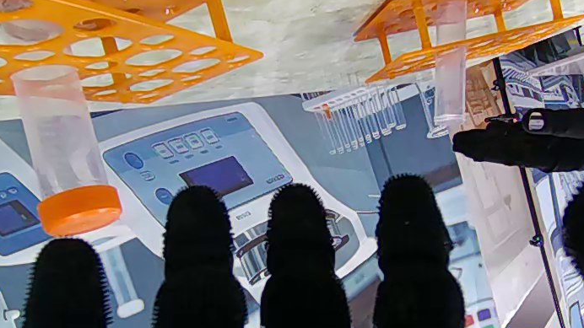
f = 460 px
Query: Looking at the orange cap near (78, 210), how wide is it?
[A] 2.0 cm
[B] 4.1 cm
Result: A
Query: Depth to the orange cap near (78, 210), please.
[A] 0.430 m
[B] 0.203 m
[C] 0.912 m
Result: B
